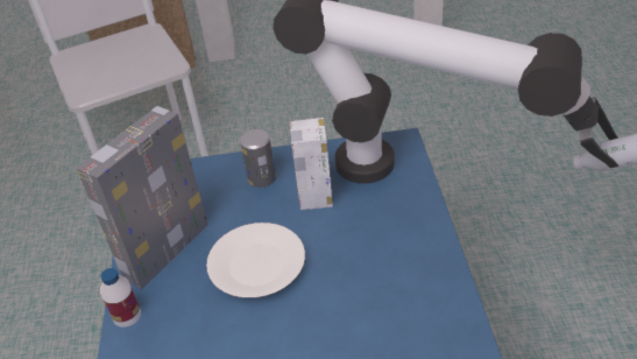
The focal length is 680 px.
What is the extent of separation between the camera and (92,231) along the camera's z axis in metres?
2.50

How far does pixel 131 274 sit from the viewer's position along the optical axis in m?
1.33

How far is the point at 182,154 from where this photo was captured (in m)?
1.32

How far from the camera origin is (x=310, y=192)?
1.45 metres

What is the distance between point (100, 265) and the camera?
237.0cm

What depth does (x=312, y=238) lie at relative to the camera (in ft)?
4.64

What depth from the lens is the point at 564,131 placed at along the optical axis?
2704 mm

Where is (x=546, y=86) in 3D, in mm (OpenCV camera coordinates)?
(392, -159, 1178)

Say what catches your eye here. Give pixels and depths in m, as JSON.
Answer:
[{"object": "bottle", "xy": [624, 152], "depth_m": 1.317}, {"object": "can", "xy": [257, 157], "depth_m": 1.479}, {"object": "plate", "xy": [255, 260], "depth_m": 1.376}]

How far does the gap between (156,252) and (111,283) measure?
14.6 centimetres

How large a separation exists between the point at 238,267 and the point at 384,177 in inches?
15.48

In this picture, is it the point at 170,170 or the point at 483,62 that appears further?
the point at 170,170

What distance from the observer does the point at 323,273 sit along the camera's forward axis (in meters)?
1.34

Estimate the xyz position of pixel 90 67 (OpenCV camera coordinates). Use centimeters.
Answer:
(-82.8, -40.7, 247.4)

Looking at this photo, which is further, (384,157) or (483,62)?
(384,157)

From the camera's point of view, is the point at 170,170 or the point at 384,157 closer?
the point at 170,170

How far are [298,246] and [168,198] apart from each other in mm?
275

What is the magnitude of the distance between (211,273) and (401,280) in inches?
14.58
